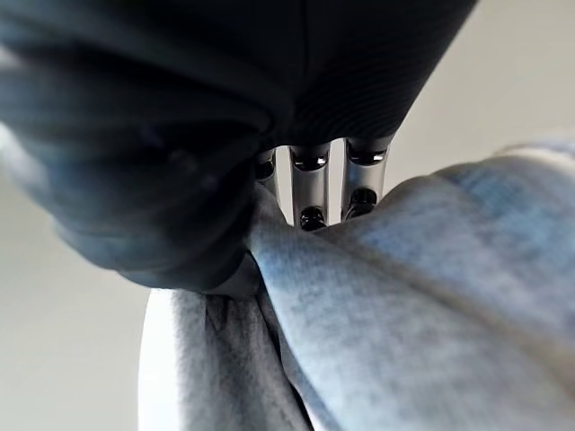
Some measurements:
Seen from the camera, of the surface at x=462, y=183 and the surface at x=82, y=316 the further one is the surface at x=82, y=316.
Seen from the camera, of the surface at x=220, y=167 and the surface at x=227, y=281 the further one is the surface at x=227, y=281.
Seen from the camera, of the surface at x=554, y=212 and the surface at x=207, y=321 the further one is the surface at x=207, y=321.
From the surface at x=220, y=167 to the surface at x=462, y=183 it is 6.1 centimetres.
